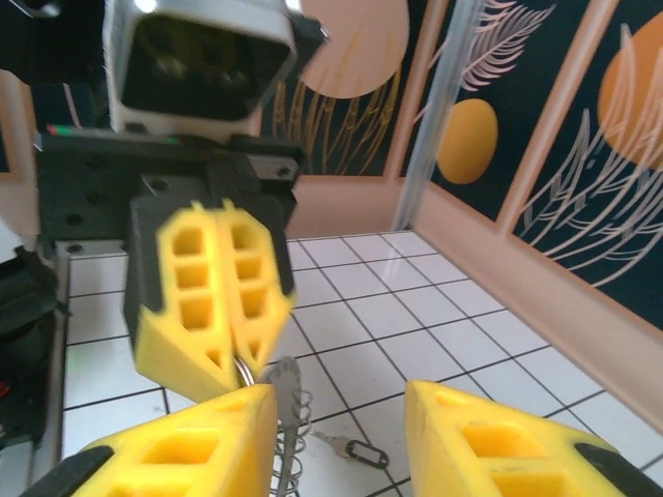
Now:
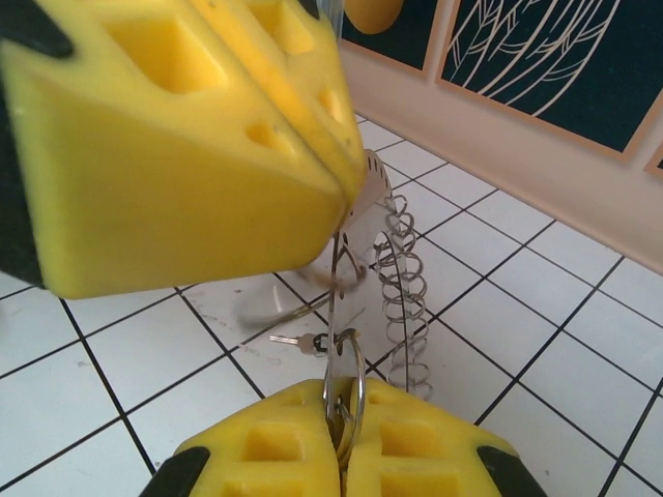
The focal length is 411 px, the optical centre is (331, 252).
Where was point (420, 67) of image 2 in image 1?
[493, 220]
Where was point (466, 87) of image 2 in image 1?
[533, 246]
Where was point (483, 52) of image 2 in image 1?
[552, 221]
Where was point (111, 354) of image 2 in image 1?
[181, 409]
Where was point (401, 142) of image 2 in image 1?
[465, 280]
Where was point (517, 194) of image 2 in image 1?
[570, 354]
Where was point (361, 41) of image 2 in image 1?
[446, 187]
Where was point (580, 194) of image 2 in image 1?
[634, 370]
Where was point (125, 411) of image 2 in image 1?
hidden
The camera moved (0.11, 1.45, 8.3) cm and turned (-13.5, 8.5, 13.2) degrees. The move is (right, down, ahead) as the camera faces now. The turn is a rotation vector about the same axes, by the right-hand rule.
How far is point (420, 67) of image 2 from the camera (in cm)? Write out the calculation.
Same point in image 1: (493, 220)
Lens distortion: small
Without the rotation = (493, 220) rotated by (13.5, -8.5, -13.2) degrees = (411, 93)
Shift in y = 93 - 67 = 26 px
Pixels from centre = 93 - 252 = -159 px
Depth = (focal length · move down - pixels from centre · move ahead) / shift = (411 · 1.45 - (-159) · 8.3) / 26 = (595.95 - (-1319.7)) / 26 = 1915.65 / 26 = 73.7 cm
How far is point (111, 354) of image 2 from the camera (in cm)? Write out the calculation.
Same point in image 1: (181, 409)
Lens distortion: small
Without the rotation = (181, 409) rotated by (13.5, -8.5, -13.2) degrees = (151, 348)
Shift in x = 151 - 111 = 40 px
Pixels from centre = 151 - 331 = -180 px
Depth = (focal length · move right - pixels from centre · move ahead) / shift = (411 · 0.11 - (-180) · 8.3) / 40 = (45.21 - (-1494)) / 40 = 1539.21 / 40 = 38.5 cm
